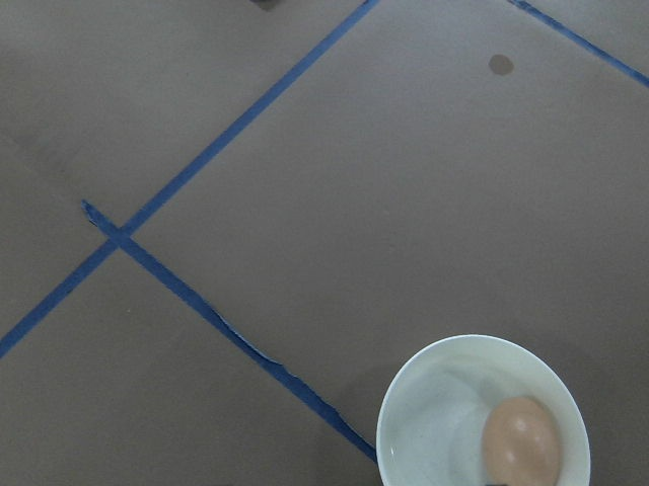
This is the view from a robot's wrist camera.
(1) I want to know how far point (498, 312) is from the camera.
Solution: 339mm, roughly.
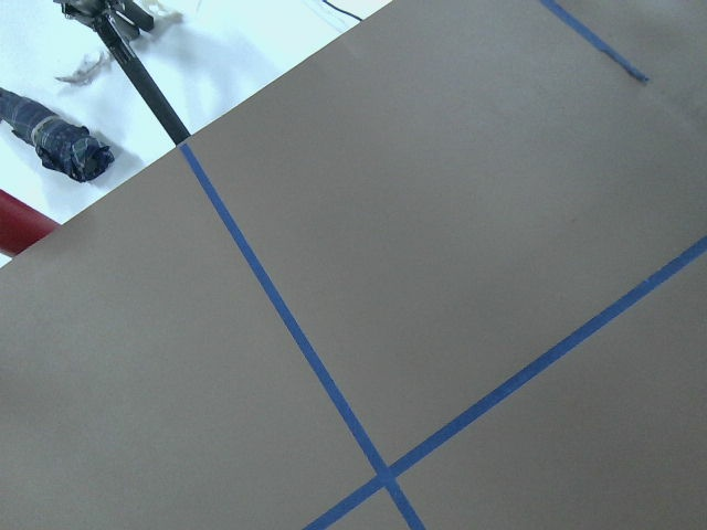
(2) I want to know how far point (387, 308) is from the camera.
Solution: 455mm, roughly.
